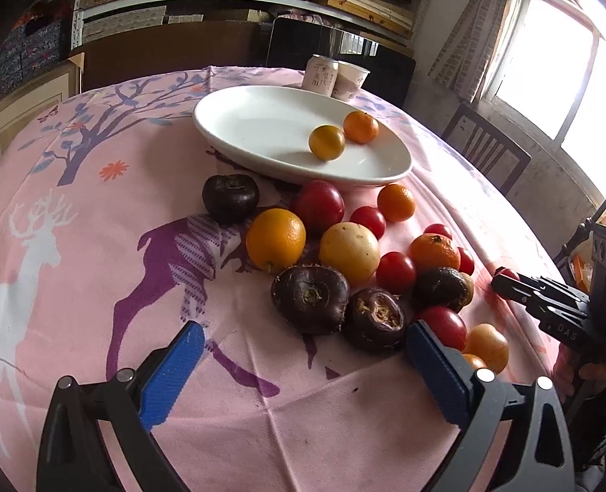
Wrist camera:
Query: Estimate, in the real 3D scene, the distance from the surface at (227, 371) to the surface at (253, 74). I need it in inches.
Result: 23.7 inches.
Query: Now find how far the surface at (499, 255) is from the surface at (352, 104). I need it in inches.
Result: 16.0 inches.
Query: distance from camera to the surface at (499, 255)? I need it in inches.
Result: 9.6 inches.
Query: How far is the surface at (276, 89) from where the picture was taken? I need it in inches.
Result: 12.8 inches.
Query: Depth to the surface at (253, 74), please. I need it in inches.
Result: 18.7 inches.
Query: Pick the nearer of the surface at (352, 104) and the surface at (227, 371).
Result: The surface at (227, 371).
